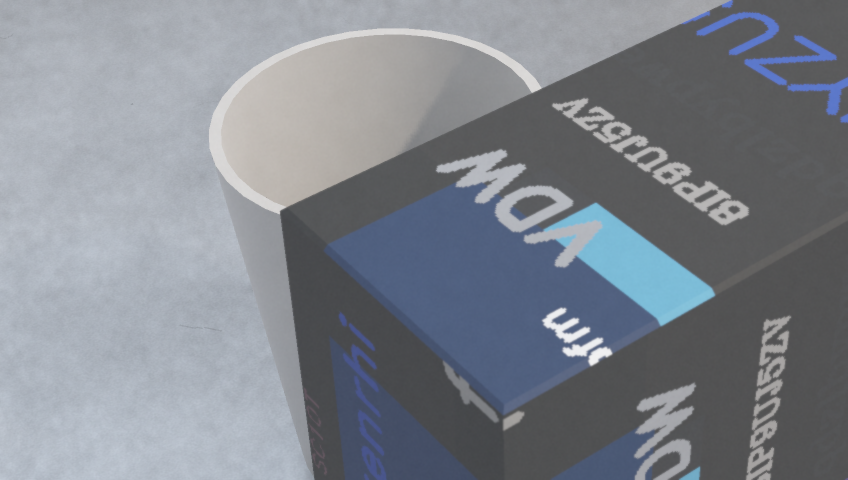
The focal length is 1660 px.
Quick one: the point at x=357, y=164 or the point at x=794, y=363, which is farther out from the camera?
the point at x=357, y=164
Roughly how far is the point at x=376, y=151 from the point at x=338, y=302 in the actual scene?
22.2 centimeters
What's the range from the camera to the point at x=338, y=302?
23.8 centimeters
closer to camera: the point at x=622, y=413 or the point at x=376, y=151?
the point at x=622, y=413
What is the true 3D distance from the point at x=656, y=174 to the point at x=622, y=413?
3.9 centimeters
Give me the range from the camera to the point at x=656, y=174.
24.3 centimeters
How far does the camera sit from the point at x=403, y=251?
23.3 centimeters
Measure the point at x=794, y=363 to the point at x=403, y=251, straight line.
6.2 centimeters
